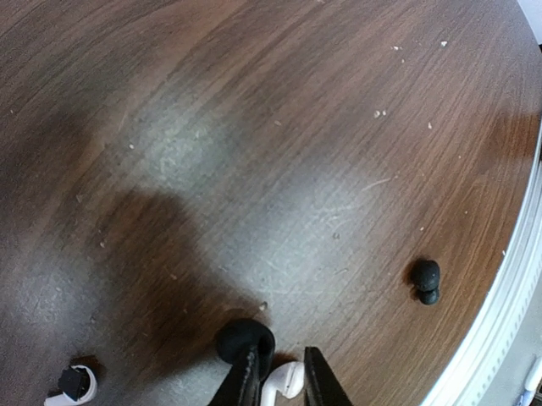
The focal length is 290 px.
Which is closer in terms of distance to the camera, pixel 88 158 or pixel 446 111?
pixel 88 158

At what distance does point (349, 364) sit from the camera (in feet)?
0.431

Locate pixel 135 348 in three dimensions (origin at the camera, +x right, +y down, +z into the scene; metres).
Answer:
(-0.055, 0.052, 0.091)

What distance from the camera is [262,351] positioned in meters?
0.106

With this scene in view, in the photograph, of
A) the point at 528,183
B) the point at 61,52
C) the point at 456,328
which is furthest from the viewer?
the point at 528,183

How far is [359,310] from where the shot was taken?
0.131 m

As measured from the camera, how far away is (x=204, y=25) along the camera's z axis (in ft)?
0.314

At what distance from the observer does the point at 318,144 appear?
0.118 metres

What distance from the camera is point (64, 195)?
0.080 meters

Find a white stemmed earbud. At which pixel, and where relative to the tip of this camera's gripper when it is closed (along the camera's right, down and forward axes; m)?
[286,381], offset (0.002, 0.019, 0.014)

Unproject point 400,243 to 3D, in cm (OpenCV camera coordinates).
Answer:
(6.4, 1.7, 14.0)

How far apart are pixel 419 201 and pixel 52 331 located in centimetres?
18.4

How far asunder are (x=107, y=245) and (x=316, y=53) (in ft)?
0.386

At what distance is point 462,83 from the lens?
166 millimetres

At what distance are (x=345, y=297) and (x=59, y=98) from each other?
14.6cm

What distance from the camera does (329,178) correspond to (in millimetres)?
121

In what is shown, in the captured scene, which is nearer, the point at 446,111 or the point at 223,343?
the point at 223,343

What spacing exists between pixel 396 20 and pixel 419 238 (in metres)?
0.133
